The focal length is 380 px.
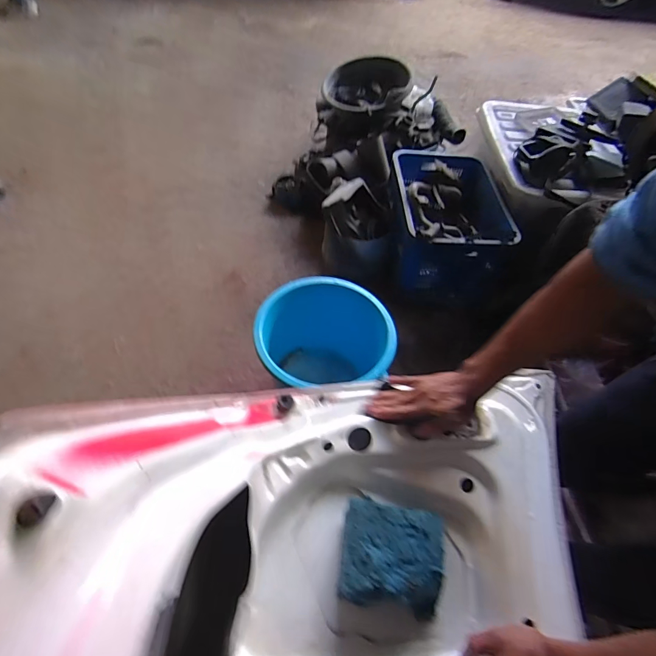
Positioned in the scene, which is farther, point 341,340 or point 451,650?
point 341,340

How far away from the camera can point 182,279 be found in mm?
1470

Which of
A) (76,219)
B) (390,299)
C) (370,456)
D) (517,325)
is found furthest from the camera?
(76,219)

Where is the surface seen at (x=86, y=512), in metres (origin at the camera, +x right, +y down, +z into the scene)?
(-0.125, 0.095, 0.198)

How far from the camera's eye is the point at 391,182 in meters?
1.664

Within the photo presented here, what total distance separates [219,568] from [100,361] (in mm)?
931

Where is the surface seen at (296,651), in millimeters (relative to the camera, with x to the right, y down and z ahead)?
(-35, 357, 423)

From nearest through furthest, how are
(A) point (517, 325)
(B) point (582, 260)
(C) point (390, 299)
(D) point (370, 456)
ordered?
1. (B) point (582, 260)
2. (A) point (517, 325)
3. (D) point (370, 456)
4. (C) point (390, 299)

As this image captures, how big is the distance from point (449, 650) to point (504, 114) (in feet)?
6.300

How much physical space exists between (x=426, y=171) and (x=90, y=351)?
1491mm

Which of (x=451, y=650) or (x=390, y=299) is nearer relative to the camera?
(x=451, y=650)

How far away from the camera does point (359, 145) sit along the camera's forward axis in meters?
1.663

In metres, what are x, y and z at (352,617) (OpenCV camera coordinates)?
(0.029, 0.339, 0.449)

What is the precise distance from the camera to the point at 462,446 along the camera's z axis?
1.749 feet

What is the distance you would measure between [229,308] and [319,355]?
42.7cm

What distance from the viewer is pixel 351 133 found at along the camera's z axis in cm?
191.2

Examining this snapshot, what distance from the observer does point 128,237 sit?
61.10 inches

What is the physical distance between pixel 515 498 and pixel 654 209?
15.42 inches

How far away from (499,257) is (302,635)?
127.6 cm

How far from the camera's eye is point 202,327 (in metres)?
1.372

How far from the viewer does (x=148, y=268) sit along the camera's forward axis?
145.3cm

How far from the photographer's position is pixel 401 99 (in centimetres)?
180.5
